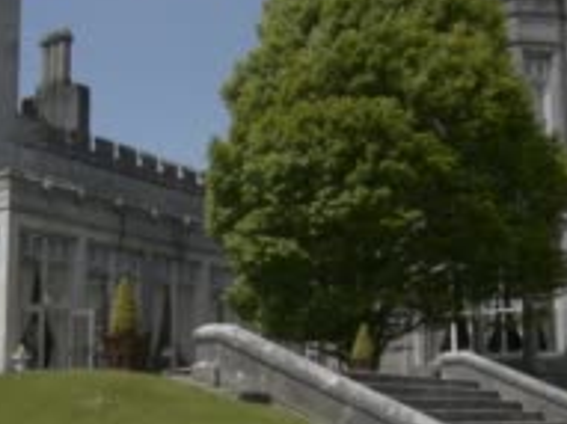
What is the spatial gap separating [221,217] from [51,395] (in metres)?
11.6

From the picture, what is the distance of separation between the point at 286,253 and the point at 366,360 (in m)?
3.70

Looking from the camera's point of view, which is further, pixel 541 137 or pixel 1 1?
pixel 1 1

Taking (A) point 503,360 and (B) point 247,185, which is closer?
(B) point 247,185

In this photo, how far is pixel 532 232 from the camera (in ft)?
86.0

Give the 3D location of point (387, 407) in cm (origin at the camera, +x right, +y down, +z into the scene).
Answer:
(144, 275, 1469)

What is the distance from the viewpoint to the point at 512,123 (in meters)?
26.2

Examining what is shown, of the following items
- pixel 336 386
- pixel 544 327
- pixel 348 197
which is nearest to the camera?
pixel 336 386

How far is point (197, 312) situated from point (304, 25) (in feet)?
33.1

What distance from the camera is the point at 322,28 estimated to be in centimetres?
2661

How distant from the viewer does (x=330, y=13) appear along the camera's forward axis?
26625mm

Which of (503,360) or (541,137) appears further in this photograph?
(503,360)

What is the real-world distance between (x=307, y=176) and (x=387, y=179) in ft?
6.27

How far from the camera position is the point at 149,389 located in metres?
15.5

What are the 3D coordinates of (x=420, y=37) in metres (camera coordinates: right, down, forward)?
(3.26, -4.20, 25.86)

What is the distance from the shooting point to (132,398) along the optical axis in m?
15.0

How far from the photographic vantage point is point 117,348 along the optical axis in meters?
19.7

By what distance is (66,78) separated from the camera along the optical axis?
41528mm

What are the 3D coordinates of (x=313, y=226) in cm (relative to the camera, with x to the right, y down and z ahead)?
(67, 36, 2454)

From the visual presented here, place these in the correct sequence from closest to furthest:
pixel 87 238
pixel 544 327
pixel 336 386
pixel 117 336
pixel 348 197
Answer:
pixel 336 386 → pixel 117 336 → pixel 348 197 → pixel 87 238 → pixel 544 327

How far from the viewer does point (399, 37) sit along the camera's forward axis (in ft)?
84.6

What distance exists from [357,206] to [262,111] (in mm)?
4132

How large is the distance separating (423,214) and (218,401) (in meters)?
10.5
